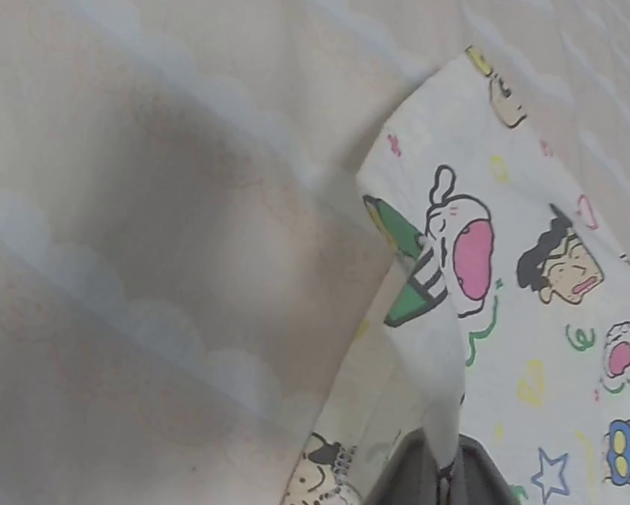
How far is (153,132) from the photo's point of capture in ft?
0.433

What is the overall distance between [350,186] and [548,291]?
9.9cm

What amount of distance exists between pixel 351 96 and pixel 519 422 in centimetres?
15.2

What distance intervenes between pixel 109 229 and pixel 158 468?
0.239 ft

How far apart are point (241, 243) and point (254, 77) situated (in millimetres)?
65

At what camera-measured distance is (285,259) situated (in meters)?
0.137

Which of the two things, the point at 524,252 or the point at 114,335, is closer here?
the point at 114,335

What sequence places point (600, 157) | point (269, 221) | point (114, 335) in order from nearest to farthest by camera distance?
1. point (114, 335)
2. point (269, 221)
3. point (600, 157)

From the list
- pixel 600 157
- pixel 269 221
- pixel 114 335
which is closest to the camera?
pixel 114 335

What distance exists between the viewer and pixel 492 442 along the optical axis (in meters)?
0.125

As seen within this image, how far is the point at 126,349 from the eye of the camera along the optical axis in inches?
4.63

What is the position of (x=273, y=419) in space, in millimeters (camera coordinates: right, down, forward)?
(-15, 53, 125)

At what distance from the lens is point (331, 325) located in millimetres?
136

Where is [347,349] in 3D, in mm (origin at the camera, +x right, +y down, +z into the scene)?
(11, 34, 135)

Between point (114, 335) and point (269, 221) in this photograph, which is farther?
point (269, 221)

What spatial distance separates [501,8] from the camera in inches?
8.04

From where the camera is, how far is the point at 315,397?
0.129 m

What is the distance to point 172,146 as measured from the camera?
0.437ft

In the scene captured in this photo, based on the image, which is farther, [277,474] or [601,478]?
[601,478]

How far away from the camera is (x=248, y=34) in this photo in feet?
0.488

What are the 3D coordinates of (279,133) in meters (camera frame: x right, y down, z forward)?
(-0.015, -0.044, 0.145)

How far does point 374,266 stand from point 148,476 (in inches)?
4.04

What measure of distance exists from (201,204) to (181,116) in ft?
0.108
